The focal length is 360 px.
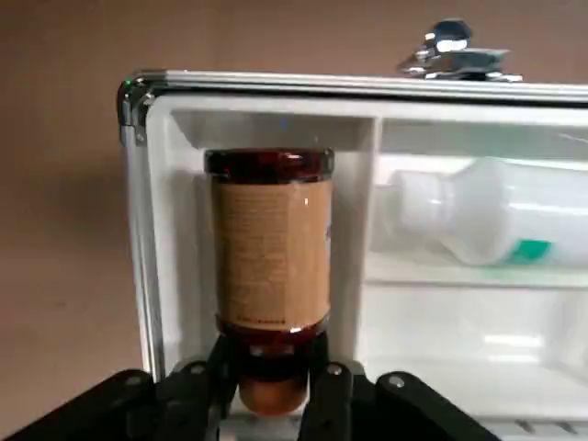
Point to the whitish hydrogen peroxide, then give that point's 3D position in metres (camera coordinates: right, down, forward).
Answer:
[477,215], at (0.070, -0.004, 0.137)

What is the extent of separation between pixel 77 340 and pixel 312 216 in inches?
10.50

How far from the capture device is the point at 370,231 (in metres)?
0.153

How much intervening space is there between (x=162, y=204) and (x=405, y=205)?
0.096 metres

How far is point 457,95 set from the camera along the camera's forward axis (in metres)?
0.124

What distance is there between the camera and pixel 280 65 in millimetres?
229

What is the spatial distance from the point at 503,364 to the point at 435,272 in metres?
0.084

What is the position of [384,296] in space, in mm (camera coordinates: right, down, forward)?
(47, 38, 190)

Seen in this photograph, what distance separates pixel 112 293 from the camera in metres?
0.272

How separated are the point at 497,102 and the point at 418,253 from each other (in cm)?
6.8

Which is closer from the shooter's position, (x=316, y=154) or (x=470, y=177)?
(x=316, y=154)

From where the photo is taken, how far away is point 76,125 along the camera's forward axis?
0.239 meters

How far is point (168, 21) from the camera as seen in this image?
0.222 meters

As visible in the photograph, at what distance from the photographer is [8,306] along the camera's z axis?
0.904 ft

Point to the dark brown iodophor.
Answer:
(271, 243)

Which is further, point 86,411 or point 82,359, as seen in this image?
point 82,359

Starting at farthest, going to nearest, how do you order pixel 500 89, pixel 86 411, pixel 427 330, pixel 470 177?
pixel 427 330 → pixel 470 177 → pixel 500 89 → pixel 86 411

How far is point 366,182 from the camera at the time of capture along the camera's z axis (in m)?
0.146

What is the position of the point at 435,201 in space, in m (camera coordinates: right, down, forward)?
(0.055, -0.009, 0.139)
